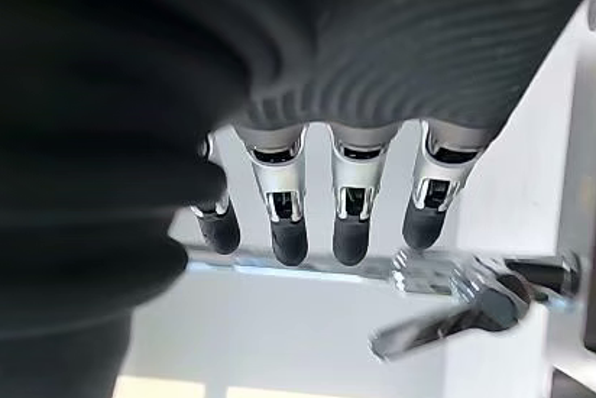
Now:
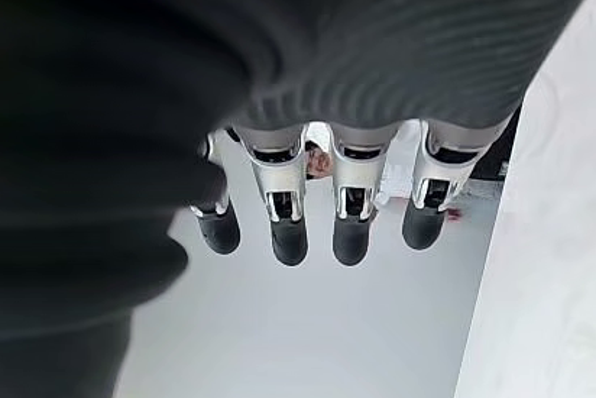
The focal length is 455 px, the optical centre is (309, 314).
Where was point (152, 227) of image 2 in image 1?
on the gripper
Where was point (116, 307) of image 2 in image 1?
on the gripper
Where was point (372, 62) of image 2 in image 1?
on the gripper
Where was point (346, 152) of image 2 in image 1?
on the gripper
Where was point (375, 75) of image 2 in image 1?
on the gripper
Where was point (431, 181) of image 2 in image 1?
on the gripper
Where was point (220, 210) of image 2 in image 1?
on the gripper
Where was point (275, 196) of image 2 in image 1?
on the gripper
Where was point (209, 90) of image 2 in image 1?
on the gripper
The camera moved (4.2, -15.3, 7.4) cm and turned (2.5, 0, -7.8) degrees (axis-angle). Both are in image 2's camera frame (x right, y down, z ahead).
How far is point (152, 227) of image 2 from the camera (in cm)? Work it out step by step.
Same point in image 1: it moves with the camera, so can't triangulate
Depth: about 6.5 cm
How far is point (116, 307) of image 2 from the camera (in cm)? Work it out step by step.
Same point in image 1: it moves with the camera, so can't triangulate
Depth: about 6.3 cm
